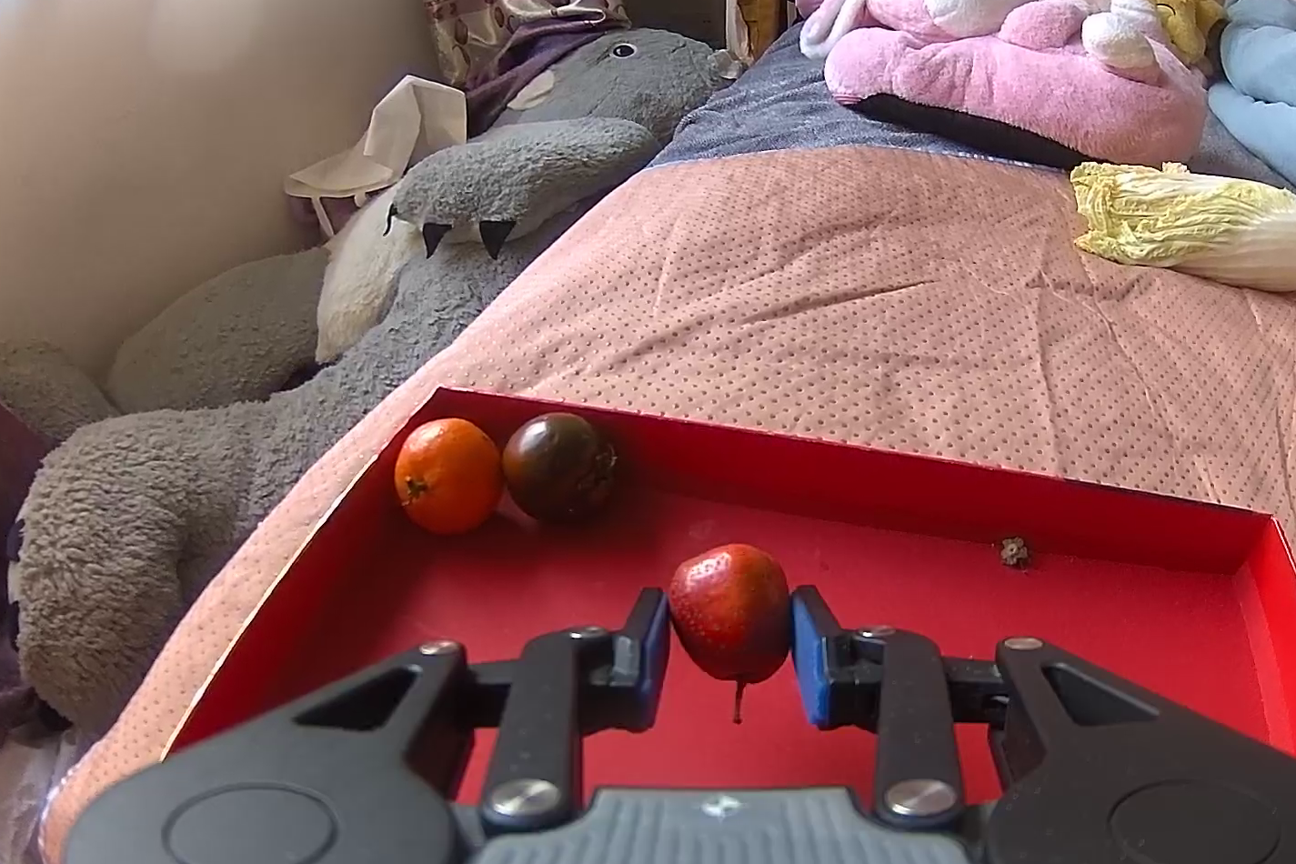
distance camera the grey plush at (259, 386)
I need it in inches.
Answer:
approx. 28.1 in
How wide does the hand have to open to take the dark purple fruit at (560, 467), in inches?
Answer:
approx. 1.5 in
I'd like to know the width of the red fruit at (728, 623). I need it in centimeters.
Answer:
approx. 3.0 cm
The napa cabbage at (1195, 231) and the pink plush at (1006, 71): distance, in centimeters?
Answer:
approx. 21.1 cm
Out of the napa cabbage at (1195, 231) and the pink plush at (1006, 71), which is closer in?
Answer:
the napa cabbage
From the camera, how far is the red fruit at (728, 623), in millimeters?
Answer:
approx. 135 mm
